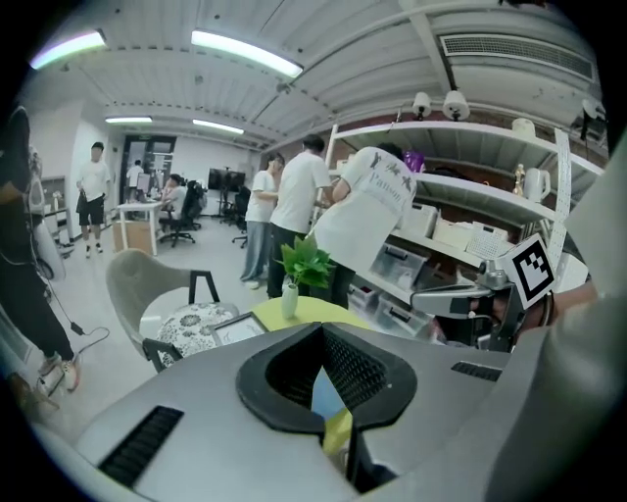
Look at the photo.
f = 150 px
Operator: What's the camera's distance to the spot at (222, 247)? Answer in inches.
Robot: 98.8 in
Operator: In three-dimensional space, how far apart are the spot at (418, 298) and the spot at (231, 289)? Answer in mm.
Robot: 1780 mm
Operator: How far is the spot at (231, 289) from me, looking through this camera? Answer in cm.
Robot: 150.9 cm
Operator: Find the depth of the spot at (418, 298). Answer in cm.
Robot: 17.2 cm
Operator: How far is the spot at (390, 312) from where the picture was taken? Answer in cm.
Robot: 106.8 cm
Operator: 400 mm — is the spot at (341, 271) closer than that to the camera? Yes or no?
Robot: no
